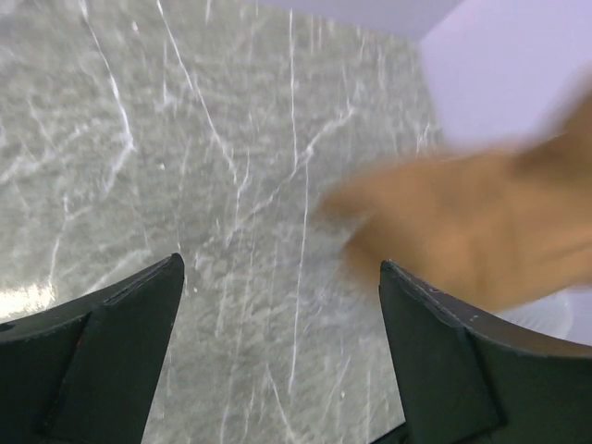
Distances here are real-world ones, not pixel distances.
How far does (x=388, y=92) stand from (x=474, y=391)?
2.390 ft

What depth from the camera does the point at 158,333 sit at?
124 mm

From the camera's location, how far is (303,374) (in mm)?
467

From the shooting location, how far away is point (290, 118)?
57.3cm

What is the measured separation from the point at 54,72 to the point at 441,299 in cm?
48.6

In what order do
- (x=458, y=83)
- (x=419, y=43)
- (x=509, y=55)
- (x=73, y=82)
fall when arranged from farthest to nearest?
(x=419, y=43)
(x=458, y=83)
(x=509, y=55)
(x=73, y=82)

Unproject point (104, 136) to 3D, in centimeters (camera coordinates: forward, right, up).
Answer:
(42.1, -22.2, 10.3)

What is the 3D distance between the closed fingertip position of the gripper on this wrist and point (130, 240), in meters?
0.312

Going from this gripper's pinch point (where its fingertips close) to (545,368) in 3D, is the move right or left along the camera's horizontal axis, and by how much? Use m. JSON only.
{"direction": "right", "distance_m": 0.041}

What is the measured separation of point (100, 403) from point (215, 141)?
17.27 inches

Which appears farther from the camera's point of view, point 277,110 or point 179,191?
point 277,110

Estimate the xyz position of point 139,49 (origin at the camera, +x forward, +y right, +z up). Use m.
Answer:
(0.473, -0.205, 0.231)

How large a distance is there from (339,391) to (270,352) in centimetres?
11.8

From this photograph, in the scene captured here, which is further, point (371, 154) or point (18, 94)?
point (371, 154)

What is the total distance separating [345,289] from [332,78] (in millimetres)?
375

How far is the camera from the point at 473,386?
71 millimetres

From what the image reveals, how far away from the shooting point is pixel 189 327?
0.412 m

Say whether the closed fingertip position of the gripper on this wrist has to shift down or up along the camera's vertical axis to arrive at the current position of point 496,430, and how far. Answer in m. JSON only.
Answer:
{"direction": "down", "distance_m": 0.021}

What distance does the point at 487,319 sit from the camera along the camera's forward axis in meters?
0.088

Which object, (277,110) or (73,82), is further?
(277,110)

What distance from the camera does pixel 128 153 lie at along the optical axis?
0.429 meters

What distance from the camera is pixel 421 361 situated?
0.101 metres

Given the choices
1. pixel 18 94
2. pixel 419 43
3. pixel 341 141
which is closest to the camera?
pixel 18 94

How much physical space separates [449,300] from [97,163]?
16.46 inches

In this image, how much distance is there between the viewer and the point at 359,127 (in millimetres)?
649

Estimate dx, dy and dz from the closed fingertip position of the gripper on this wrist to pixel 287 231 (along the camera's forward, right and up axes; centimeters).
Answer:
(36.4, -0.5, 0.7)

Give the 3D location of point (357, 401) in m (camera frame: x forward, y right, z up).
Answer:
(0.496, 0.087, -0.245)
